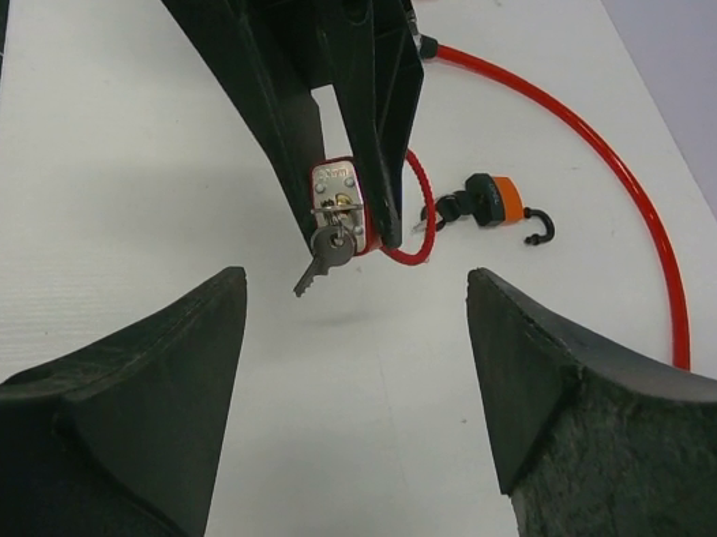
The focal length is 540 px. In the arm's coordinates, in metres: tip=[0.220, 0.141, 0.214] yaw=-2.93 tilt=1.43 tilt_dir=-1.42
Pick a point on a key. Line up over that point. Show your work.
Key: pixel (333, 247)
Where the gripper would land: (224, 414)
Gap right in the picture ≈ 0.000 m
Gap up in the picture ≈ 0.020 m
Picture right, in the arm's axes = (cos(yaw), sin(yaw)) = (cos(-2.93), sin(-2.93)) = (-0.978, -0.210)
Picture up, in the arm's axes = (-sin(yaw), cos(yaw)) = (0.210, -0.978)
Move = gap right · picture right + gap up · picture up = 0.000 · (-0.978, -0.210) + 0.020 · (0.210, -0.978) = (0.004, -0.020) m
Target = tip + move = (0.220, 0.141) + (0.004, -0.020) = (0.224, 0.121) m
Distance to move = √(0.004² + (-0.020)²) = 0.02040 m
Lined up before the move (within 0.02 m)? 0.02040 ≥ 0.02, so no
